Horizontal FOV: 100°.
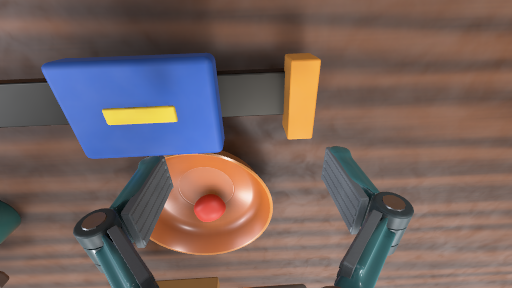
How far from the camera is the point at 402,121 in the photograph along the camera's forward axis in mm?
274

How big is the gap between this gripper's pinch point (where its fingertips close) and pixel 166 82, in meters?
0.096

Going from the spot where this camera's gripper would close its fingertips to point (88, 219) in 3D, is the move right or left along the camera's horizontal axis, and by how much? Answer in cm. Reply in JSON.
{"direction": "left", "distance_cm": 6.2}

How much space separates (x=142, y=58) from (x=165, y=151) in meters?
0.081

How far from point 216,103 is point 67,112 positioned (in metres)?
0.123

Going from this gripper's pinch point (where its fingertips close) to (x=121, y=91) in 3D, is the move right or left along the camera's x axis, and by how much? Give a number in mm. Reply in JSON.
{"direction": "left", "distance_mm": 101}

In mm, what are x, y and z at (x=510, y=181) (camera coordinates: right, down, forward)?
(399, 59, 338)

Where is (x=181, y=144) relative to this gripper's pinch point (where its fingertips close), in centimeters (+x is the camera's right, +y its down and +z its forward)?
(-6.3, -1.4, 6.3)

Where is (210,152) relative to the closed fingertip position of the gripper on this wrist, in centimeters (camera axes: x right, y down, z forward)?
(-3.8, -0.6, 7.1)

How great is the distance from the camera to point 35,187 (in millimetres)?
301

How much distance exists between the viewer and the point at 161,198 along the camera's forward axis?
122 mm

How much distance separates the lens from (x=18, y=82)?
20.2 centimetres

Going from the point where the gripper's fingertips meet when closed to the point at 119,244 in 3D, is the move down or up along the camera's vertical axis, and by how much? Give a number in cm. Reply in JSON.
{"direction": "down", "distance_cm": 2.2}

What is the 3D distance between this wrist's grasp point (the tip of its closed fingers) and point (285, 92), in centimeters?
10.4

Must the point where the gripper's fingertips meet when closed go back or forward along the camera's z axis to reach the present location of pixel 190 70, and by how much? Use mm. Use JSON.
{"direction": "forward", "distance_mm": 30}

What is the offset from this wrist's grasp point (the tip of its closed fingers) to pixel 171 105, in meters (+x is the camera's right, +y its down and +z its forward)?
(-0.065, -0.046, 0.043)

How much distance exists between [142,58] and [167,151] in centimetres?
8.1

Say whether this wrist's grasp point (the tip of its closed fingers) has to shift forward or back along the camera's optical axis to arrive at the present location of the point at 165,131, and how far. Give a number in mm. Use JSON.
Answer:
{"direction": "forward", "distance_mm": 55}

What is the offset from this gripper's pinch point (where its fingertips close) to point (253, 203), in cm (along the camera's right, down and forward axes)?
(0.2, 7.1, 17.4)

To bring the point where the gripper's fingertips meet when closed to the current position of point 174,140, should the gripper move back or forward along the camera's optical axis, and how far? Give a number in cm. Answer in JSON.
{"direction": "forward", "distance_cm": 6.0}
